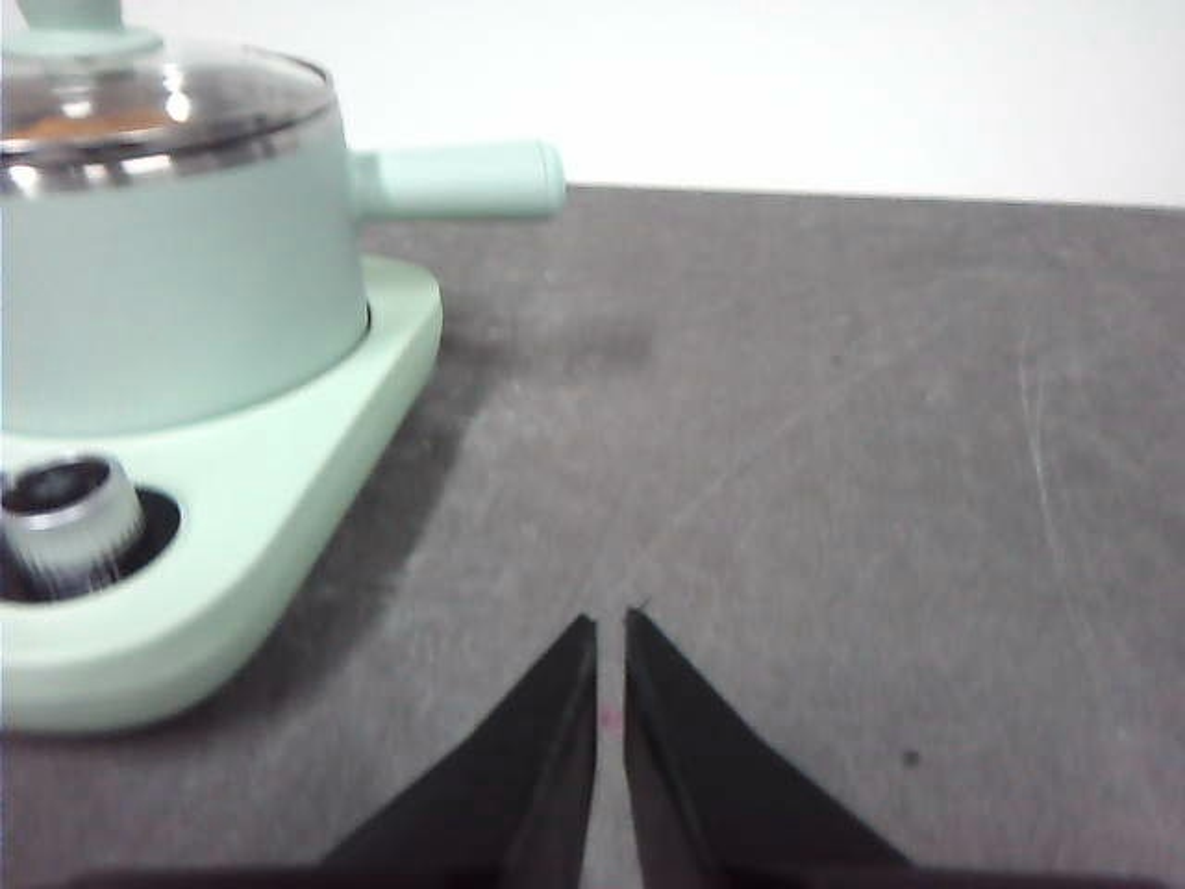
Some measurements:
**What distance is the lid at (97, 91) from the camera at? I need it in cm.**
24.9 cm

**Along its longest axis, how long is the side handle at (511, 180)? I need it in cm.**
8.1 cm

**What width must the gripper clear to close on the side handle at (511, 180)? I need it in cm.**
2.7 cm

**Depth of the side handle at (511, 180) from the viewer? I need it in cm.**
32.9 cm

